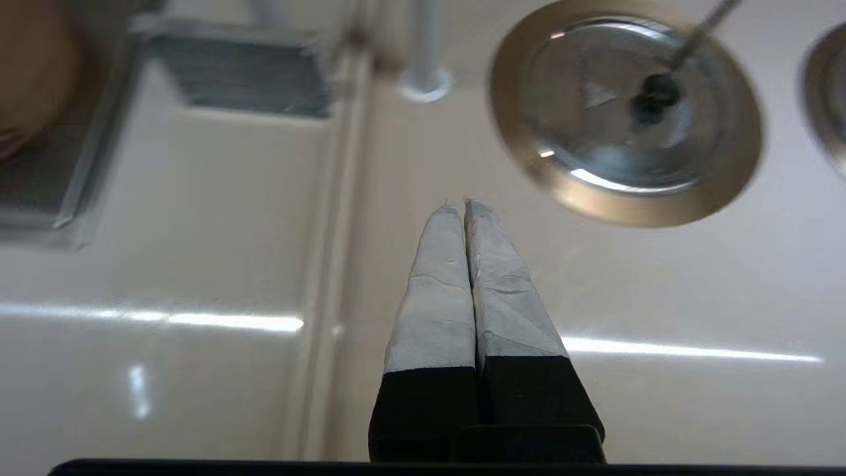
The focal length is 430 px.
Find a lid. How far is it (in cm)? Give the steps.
Location: (615, 143)
Edge pixels: (491, 114), (761, 114)
Span in the image = 761 - 491 = 270 px
Actual span ≈ 31.7 cm
Distance from the camera = focal length · actual span / span in the image = 430 · 31.7 / 270 = 50.5 cm
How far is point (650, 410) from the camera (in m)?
0.371
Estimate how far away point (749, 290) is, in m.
0.414
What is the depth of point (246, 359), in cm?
36.3
